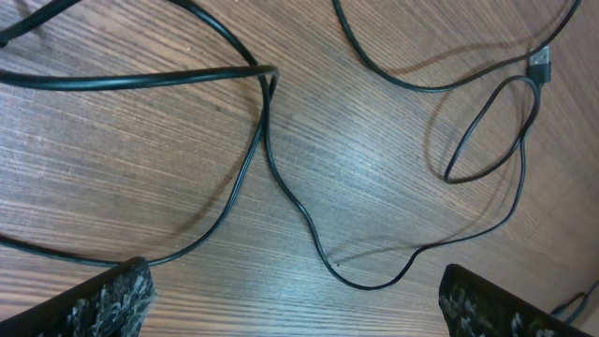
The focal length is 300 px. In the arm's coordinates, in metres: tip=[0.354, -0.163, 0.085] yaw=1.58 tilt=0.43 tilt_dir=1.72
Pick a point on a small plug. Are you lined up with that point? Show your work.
Small plug: at (539, 61)
Spot straight below the gripper: (230, 166)
Error right in the image ≈ 0.253 m
Error up in the image ≈ 0.056 m
Image right, in the arm's axes = (cos(yaw), sin(yaw)) = (cos(1.58), sin(1.58)) = (-0.009, 1.000)
Image up, in the arm's axes = (-sin(yaw), cos(yaw)) = (-1.000, -0.009)
Move = error right * image right + error up * image up = 0.253 * (-0.009, 1.000) + 0.056 * (-1.000, -0.009) = (-0.058, 0.252) m
Target = tip + move = (0.354, -0.163) + (-0.058, 0.252) = (0.296, 0.089) m
Length of the move = sqrt((-0.058)^2 + 0.252^2) = 0.259 m
Lined up (within 0.02 m)? 0.259 >= 0.02, so no
